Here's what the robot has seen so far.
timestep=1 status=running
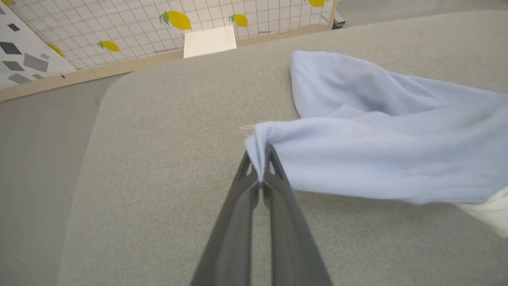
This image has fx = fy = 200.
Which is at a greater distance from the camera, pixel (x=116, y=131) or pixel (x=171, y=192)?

pixel (x=116, y=131)

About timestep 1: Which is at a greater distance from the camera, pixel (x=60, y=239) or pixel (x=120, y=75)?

pixel (x=120, y=75)

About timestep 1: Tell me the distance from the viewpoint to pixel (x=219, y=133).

31.4 centimeters

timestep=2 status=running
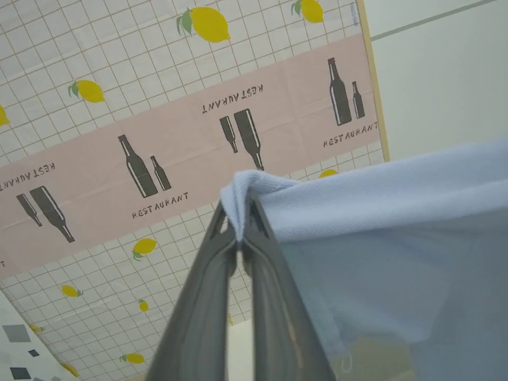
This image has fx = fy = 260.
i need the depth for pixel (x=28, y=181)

60.3 centimeters

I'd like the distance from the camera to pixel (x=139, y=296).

79.0 centimeters

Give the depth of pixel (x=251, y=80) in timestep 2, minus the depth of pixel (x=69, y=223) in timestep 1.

34.9 centimeters

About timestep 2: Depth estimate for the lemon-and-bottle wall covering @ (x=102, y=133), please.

60.5 centimeters

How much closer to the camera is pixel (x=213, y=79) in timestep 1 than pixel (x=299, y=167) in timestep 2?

37.4 centimeters

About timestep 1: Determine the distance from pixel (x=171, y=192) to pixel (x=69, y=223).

18.6 centimeters

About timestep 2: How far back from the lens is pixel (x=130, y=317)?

81.2 centimeters

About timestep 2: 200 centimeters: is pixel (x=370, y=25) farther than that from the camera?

no

